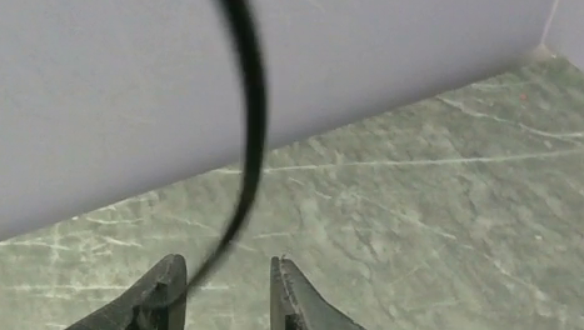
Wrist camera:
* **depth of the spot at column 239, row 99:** 502 mm.
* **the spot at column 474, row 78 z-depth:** 595 mm.
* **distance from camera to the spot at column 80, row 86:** 435 mm.
